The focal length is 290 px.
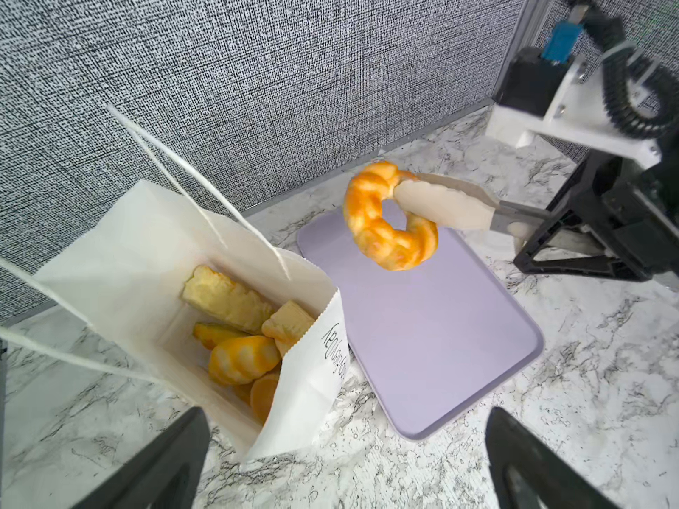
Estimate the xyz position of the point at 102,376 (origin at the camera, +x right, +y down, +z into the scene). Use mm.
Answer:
(-369, 179, 442)

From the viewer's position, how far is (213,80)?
1.409 ft

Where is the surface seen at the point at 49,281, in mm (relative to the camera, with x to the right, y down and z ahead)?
(-225, 20, 222)

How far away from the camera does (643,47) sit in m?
0.50

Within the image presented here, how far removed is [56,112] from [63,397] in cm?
38.1

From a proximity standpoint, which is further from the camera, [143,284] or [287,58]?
[287,58]

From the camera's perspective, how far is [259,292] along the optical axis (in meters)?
0.38

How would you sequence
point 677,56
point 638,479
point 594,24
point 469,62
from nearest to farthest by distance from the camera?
point 594,24, point 638,479, point 677,56, point 469,62

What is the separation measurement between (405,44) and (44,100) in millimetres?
555

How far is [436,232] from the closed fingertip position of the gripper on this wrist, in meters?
0.20

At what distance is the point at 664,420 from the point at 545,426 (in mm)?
162

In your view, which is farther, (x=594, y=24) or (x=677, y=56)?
(x=677, y=56)

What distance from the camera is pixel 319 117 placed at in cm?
56.3

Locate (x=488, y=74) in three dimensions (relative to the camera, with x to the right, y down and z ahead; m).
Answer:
(0.365, -0.411, 0.699)

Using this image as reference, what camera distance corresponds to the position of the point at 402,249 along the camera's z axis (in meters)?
0.25

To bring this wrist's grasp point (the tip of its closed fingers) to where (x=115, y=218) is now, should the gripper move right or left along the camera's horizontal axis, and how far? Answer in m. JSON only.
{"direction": "left", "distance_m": 0.195}

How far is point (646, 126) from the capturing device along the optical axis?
0.482ft

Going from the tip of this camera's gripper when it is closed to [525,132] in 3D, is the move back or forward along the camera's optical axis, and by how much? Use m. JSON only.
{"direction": "forward", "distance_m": 0.092}

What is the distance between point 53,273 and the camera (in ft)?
0.73

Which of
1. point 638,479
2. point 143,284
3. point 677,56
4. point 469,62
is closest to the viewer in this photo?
point 143,284

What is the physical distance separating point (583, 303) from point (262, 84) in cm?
62.3

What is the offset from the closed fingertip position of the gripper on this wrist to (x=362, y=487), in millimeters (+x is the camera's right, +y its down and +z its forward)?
(29, 227, 265)

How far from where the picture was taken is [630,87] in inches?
5.97

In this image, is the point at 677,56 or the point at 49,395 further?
the point at 677,56

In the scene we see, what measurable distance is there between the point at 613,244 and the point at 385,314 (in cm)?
32.5

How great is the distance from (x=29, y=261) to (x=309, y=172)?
1.676ft

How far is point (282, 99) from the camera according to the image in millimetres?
502
